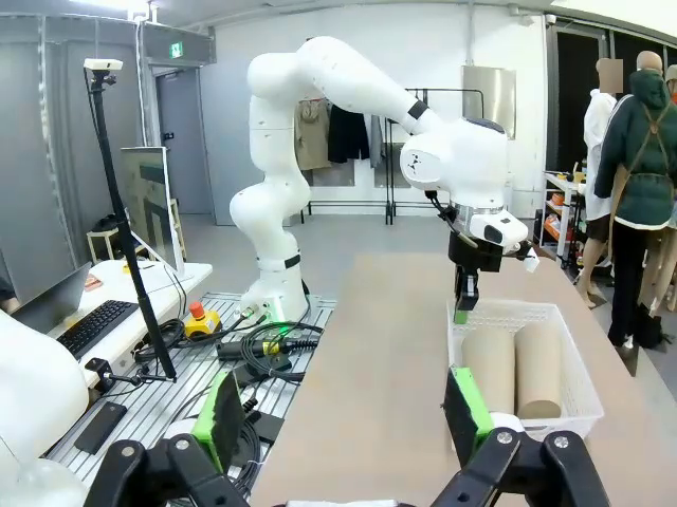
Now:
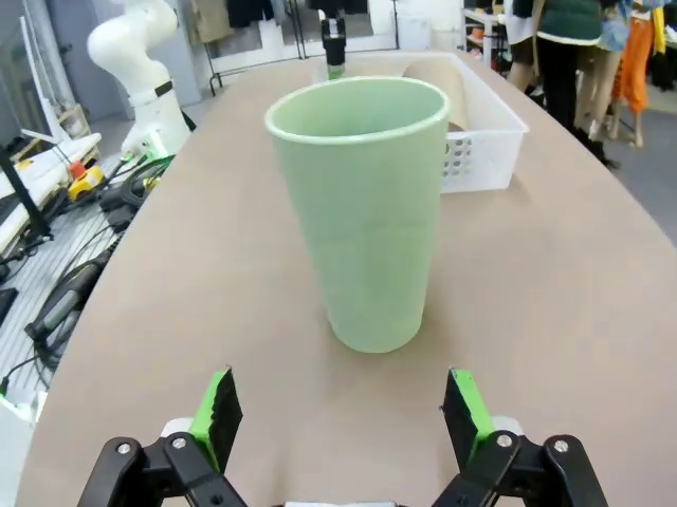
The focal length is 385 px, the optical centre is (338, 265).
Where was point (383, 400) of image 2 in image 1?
out of view
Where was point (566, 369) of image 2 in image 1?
out of view
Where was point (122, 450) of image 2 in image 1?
on the gripper
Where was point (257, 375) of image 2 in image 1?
out of view
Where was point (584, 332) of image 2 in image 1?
out of view
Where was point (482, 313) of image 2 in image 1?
out of view
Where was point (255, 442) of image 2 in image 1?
out of view
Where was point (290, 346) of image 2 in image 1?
out of view
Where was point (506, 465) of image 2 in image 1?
on the gripper
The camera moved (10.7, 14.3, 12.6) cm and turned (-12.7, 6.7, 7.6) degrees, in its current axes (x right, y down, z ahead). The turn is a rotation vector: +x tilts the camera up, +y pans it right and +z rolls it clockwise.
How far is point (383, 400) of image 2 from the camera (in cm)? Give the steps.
In image 1: out of view, so can't triangulate
Estimated depth ≈ 23.1 cm
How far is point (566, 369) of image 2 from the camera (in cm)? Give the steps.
In image 1: out of view, so can't triangulate
Estimated depth ≈ 22.2 cm
